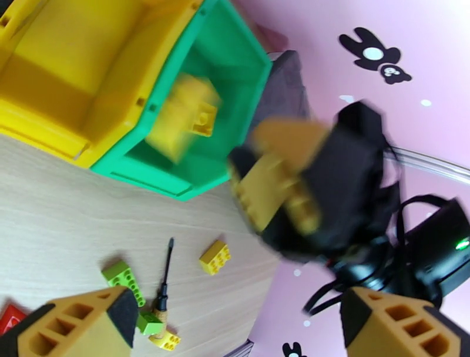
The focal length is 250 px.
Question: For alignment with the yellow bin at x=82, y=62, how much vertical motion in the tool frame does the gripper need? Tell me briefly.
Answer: 0.104 meters up in the tool frame.

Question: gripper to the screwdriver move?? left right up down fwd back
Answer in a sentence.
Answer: You'd move 0.108 meters left, 0.209 meters down and 0.124 meters forward.

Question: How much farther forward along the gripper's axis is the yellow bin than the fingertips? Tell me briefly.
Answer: Approximately 0.131 meters.

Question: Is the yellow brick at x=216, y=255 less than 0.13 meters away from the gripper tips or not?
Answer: No

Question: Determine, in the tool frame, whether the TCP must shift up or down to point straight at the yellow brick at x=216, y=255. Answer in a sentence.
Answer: In the gripper's own frame, the vertical direction toward the yellow brick at x=216, y=255 is down.

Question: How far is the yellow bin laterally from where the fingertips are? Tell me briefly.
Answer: Probably 0.134 meters left.

